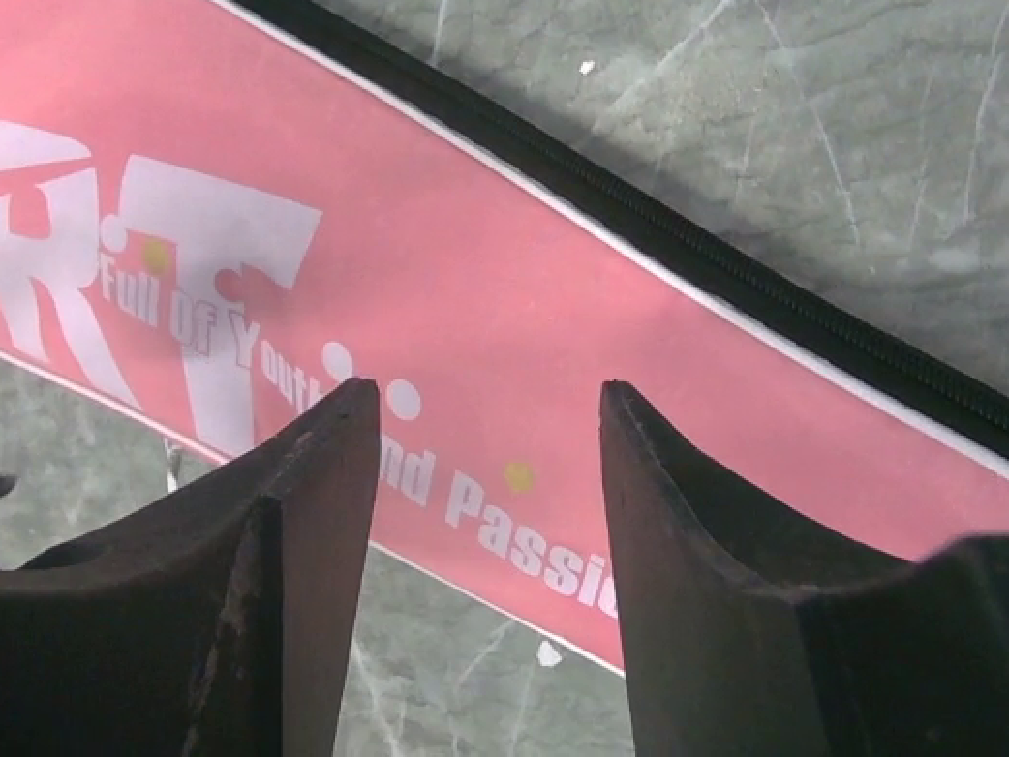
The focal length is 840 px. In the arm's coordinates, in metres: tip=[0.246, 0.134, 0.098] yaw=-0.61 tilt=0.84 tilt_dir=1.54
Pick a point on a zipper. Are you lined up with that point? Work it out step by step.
Zipper: at (938, 390)
Spot straight below the gripper: (630, 322)
Error right in the picture ≈ 0.067 m
Error up in the picture ≈ -0.007 m
Picture right, in the arm's axes = (cos(yaw), sin(yaw)) = (cos(-0.61), sin(-0.61)) = (0.820, -0.573)
Picture up, in the arm's axes = (-sin(yaw), cos(yaw)) = (0.573, 0.820)
Move = error right × picture right + error up × picture up = 0.067 × (0.820, -0.573) + (-0.007) × (0.573, 0.820) = (0.051, -0.044) m
Goal = tip + move = (0.246, 0.134) + (0.051, -0.044) = (0.297, 0.090) m
Length of the move = √(0.051² + (-0.044)²) = 0.067 m
Lined up (within 0.02 m)? 0.067 ≥ 0.02, so no
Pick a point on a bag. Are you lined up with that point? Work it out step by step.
Bag: at (59, 136)
Spot straight below the gripper: (630, 322)
Error right in the picture ≈ -0.217 m
Error up in the picture ≈ 0.042 m
Picture right, in the arm's axes = (cos(yaw), sin(yaw)) = (cos(-0.61), sin(-0.61)) = (0.820, -0.573)
Picture up, in the arm's axes = (-sin(yaw), cos(yaw)) = (0.573, 0.820)
Move = error right × picture right + error up × picture up = -0.217 × (0.820, -0.573) + 0.042 × (0.573, 0.820) = (-0.154, 0.159) m
Goal = tip + move = (0.246, 0.134) + (-0.154, 0.159) = (0.092, 0.293) m
Length of the move = √((-0.154)² + 0.159²) = 0.221 m
Lined up (within 0.02 m)? 0.221 ≥ 0.02, so no
